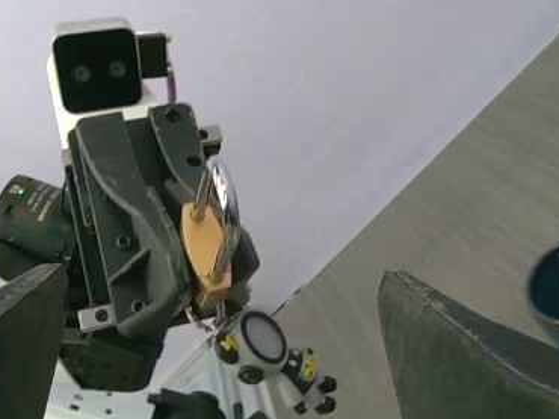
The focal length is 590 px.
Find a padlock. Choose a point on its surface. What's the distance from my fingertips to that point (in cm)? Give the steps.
Where the fingertips would meet: pixel (219, 285), depth ≈ 14.9 cm
Padlock: pixel (209, 226), depth ≈ 20.6 cm
Forward = object depth − fingertip depth = 20.6 − 14.9 = 5.7 cm
Right of the fingertips ≈ -0.5 cm
Down from the fingertips ≈ -1.4 cm
Total distance = √(forward² + right² + down²) = √(5.7² + (-0.5)² + (-1.4)²) = 5.9 cm
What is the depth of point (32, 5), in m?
0.665
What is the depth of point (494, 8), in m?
0.727
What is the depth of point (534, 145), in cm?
59.5
